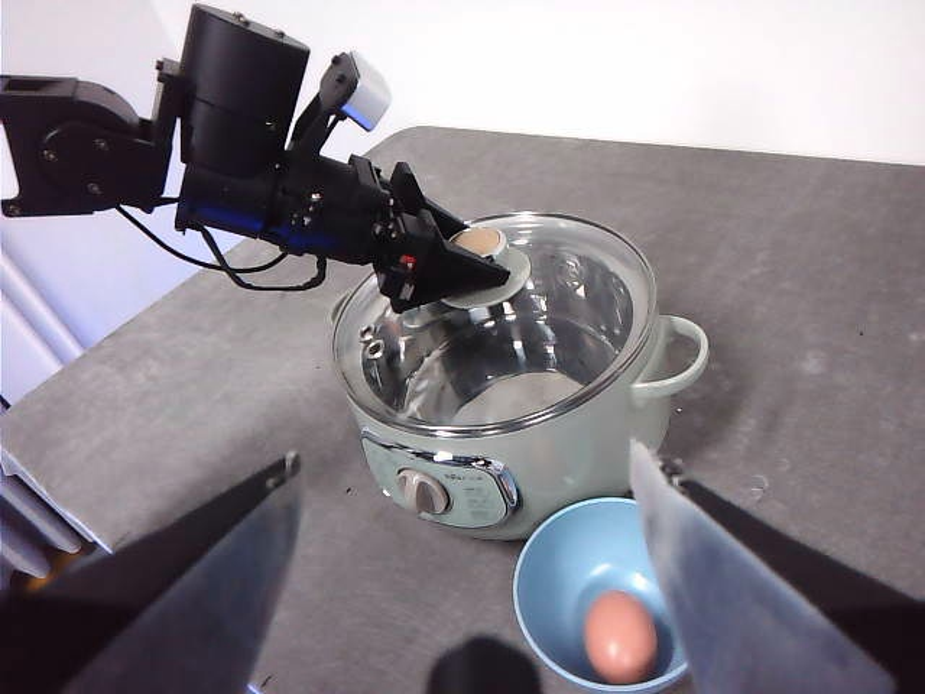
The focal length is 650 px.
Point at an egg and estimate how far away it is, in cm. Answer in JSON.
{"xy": [623, 636], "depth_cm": 38.0}
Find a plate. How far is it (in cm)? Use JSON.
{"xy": [558, 580], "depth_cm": 42.9}
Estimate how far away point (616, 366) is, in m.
0.404
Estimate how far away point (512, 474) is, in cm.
41.0
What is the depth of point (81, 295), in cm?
139.9
